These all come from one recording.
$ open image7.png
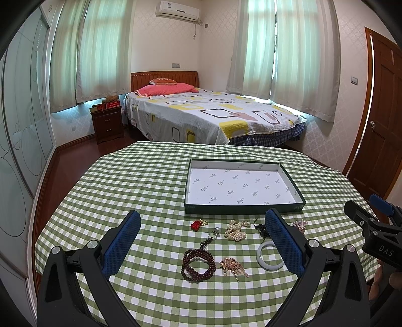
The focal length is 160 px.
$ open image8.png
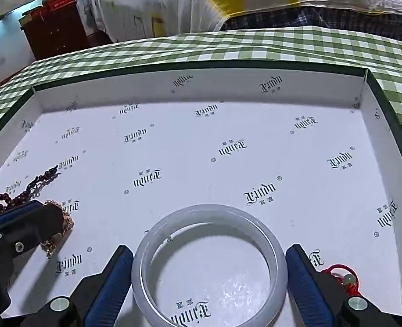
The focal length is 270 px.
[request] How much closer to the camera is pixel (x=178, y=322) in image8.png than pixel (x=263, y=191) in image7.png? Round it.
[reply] 1 ft
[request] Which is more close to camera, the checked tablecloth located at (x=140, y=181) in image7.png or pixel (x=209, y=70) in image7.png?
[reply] the checked tablecloth located at (x=140, y=181) in image7.png
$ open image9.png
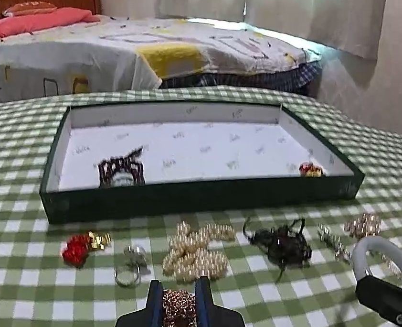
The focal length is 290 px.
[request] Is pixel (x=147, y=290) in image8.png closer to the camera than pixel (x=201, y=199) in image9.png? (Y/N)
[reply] Y
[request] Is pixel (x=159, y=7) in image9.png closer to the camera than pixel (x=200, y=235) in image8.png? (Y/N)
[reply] N
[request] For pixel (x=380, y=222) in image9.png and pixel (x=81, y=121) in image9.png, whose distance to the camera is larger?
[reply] pixel (x=81, y=121) in image9.png
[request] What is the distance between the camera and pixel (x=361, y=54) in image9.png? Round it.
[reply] 5 ft
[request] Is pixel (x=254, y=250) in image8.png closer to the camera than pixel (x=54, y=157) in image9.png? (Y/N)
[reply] Y
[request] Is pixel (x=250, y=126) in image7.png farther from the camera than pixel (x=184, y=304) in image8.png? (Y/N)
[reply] Y
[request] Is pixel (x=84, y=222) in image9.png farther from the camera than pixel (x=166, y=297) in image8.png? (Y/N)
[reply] Y
